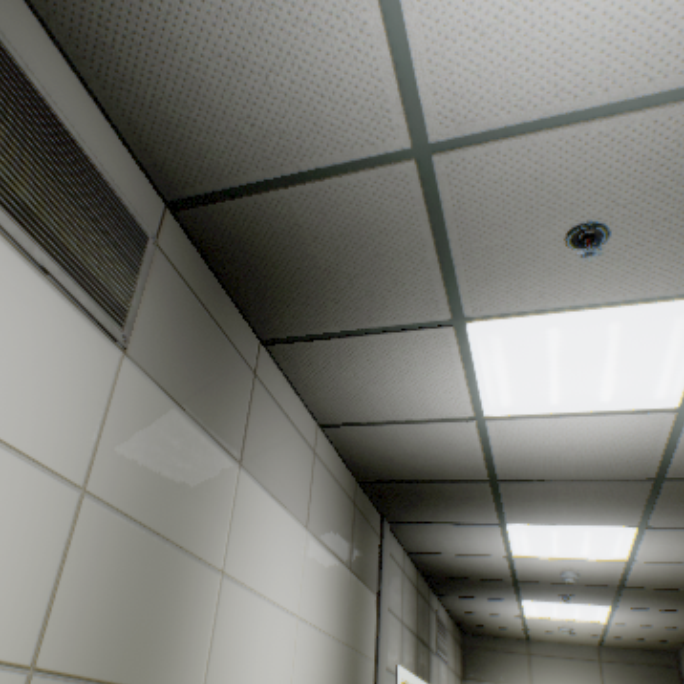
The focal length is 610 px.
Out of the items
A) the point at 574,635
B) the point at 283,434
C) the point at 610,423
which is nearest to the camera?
the point at 283,434

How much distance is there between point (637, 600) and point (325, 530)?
4.82 metres

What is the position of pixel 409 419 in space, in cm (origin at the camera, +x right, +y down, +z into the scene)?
(38, 48, 381)

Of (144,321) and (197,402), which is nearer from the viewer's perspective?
(144,321)

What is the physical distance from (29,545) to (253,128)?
58.2 inches

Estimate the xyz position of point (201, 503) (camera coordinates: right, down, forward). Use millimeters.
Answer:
(-589, 672, 2433)

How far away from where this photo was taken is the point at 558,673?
9754 millimetres

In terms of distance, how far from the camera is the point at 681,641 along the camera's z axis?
8.73 metres

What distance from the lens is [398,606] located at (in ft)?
19.2

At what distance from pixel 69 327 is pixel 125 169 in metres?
0.69

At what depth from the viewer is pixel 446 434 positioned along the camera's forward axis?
3946 mm

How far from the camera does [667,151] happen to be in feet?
6.95

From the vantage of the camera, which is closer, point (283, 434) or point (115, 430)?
point (115, 430)

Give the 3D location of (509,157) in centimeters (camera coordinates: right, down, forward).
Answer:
(53, -60, 215)

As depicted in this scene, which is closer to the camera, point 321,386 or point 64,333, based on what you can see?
point 64,333

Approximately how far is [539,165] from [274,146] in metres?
0.88

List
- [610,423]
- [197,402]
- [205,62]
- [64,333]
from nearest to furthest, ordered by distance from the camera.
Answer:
[64,333] → [205,62] → [197,402] → [610,423]

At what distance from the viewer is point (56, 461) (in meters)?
1.65

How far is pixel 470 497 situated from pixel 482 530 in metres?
0.83

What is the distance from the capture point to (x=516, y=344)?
3063 mm

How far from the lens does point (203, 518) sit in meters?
2.44

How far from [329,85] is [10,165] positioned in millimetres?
973

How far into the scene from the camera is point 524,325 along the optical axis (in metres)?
2.93
